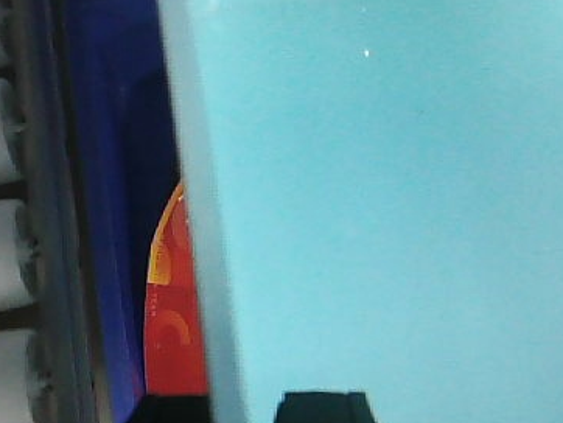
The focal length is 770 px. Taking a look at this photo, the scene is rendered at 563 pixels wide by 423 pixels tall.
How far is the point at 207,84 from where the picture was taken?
0.678ft

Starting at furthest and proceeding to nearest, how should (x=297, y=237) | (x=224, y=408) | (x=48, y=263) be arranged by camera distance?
1. (x=48, y=263)
2. (x=297, y=237)
3. (x=224, y=408)

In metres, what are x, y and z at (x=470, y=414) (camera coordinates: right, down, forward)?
(0.048, 0.051, 0.197)

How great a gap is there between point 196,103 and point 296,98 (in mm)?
104

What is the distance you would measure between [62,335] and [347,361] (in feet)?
0.333

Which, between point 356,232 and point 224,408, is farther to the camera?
point 356,232

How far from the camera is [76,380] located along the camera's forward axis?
24.5 centimetres

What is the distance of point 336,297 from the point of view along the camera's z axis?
197 millimetres

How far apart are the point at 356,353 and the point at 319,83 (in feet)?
0.240

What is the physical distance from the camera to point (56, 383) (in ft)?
0.784

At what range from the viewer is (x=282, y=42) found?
21.2cm

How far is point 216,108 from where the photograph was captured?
0.205 m

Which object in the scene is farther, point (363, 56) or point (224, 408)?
point (363, 56)

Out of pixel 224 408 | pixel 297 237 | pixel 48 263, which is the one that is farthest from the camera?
pixel 48 263

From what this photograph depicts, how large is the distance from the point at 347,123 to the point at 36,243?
110mm

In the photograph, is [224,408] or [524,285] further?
[524,285]

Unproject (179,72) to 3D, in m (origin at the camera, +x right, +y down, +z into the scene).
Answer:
(-0.014, -0.020, 0.109)

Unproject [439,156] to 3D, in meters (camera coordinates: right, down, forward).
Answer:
(0.042, -0.015, 0.209)

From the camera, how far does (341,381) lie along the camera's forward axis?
193 millimetres

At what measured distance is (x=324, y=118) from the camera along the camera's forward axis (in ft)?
0.681

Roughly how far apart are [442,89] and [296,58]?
0.134 ft

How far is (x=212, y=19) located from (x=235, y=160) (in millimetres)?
41

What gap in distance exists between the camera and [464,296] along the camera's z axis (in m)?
0.203
